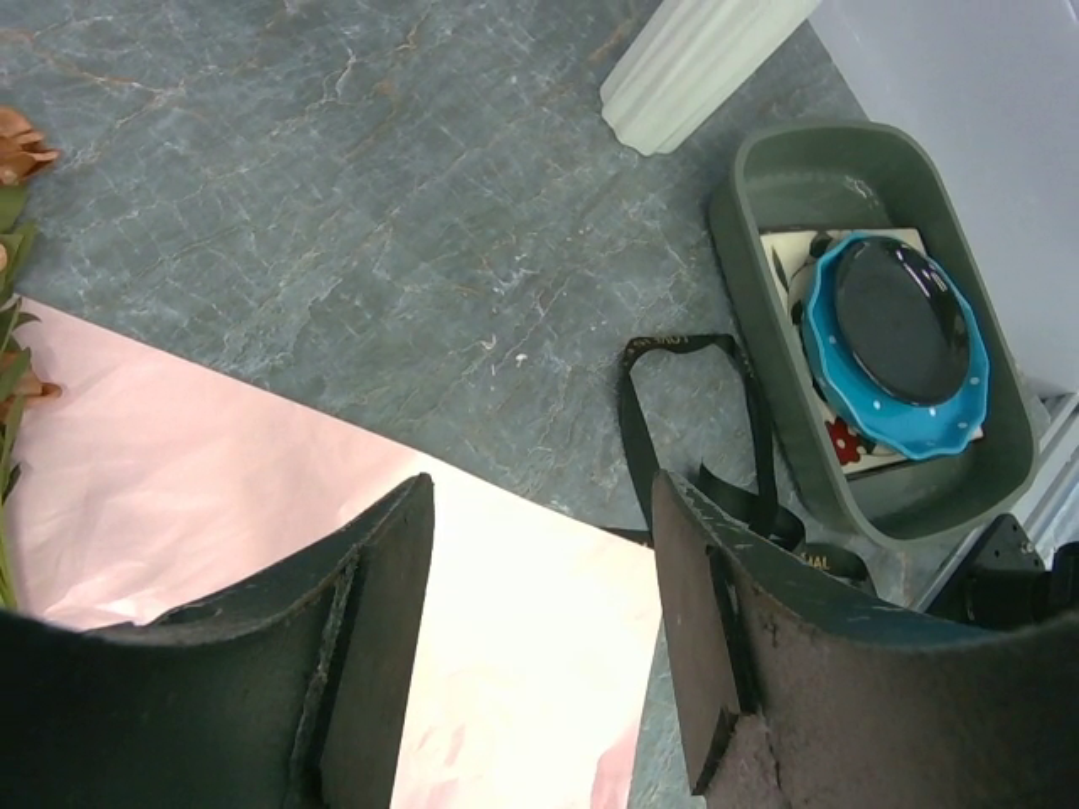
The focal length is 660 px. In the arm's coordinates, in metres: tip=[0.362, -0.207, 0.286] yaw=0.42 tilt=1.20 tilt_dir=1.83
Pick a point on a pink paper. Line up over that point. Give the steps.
Pink paper: pixel (174, 479)
Going straight down, the gripper lands at: (374, 559)
Offset right in the image ≈ -0.111 m
Offset up in the image ≈ 0.039 m
Image right, in the arm's axes = (cos(yaw), sin(yaw)) = (cos(0.42), sin(0.42)) = (0.913, 0.408)
Image up, in the arm's axes = (-sin(yaw), cos(yaw)) = (-0.408, 0.913)
Move = offset right × image right + offset up × image up = -0.111 × (0.913, 0.408) + 0.039 × (-0.408, 0.913) = (-0.117, -0.010) m
New position = tip + move = (0.362, -0.207) + (-0.117, -0.010) = (0.245, -0.217) m
Distance to move = √((-0.117)² + (-0.010)²) = 0.117 m
Lined up before moving (within 0.02 m)? 0.117 ≥ 0.02, so no
